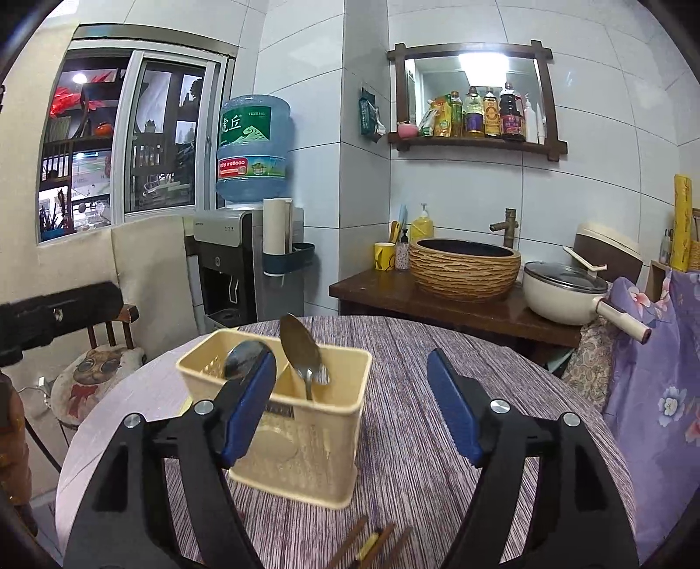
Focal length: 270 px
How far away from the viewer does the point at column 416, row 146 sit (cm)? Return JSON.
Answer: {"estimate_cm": 105.8}
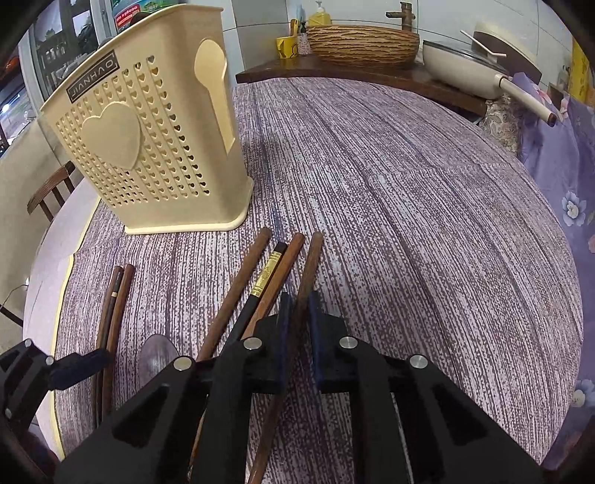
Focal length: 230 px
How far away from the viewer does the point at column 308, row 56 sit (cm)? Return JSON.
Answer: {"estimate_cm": 71.2}
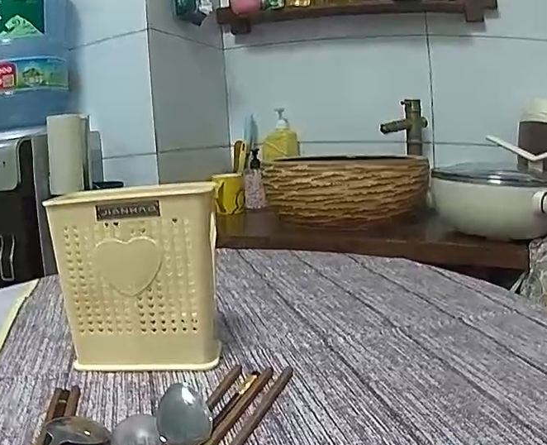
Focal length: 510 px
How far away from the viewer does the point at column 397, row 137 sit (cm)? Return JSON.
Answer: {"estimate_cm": 135.2}
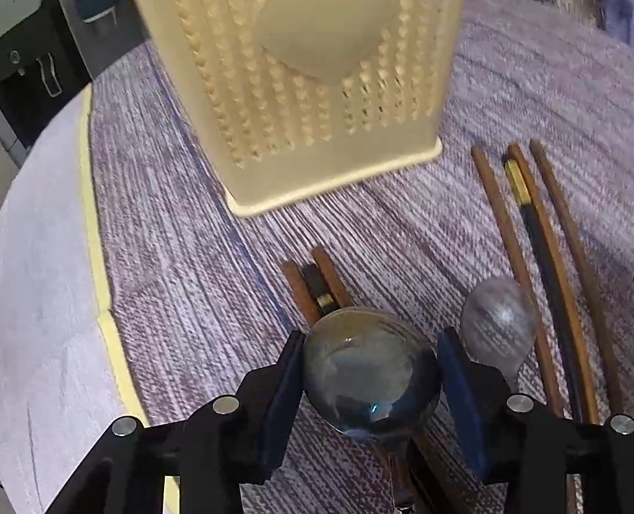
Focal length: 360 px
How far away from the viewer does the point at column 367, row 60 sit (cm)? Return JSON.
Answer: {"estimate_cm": 13.8}
